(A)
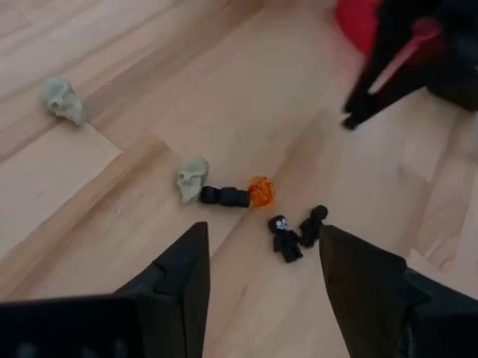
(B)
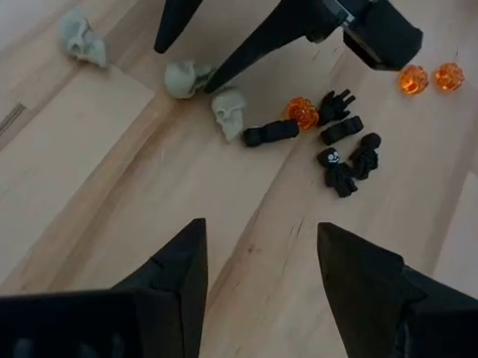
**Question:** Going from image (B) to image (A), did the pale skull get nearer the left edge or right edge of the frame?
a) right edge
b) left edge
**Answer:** b)

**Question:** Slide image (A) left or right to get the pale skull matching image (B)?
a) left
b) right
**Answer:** b)

